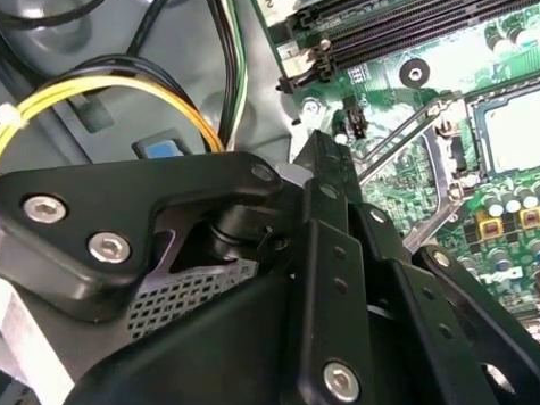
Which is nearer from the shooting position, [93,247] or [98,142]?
[93,247]

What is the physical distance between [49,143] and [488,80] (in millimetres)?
191

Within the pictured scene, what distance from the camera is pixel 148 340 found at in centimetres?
6.5

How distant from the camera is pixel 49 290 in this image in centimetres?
7.1

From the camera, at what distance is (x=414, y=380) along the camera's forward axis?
0.077 m

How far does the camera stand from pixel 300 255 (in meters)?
0.092

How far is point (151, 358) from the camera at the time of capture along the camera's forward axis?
6.2 cm

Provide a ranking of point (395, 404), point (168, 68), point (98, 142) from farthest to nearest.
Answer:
1. point (98, 142)
2. point (168, 68)
3. point (395, 404)

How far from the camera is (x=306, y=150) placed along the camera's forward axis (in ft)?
0.503

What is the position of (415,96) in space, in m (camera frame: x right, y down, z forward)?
(0.059, -0.043, 0.180)

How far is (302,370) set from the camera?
63mm

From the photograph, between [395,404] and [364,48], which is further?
[364,48]

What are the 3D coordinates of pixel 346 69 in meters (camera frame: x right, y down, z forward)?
(0.030, -0.053, 0.176)

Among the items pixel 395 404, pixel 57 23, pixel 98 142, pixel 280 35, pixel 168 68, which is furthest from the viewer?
pixel 98 142

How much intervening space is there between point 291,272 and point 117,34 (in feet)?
0.479

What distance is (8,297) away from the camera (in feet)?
0.241

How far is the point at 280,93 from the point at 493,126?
9.0 centimetres

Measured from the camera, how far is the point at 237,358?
0.068 meters

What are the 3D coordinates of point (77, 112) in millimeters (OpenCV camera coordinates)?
(-90, -42, 213)

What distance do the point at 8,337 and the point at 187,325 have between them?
0.031m

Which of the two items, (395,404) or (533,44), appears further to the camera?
(533,44)
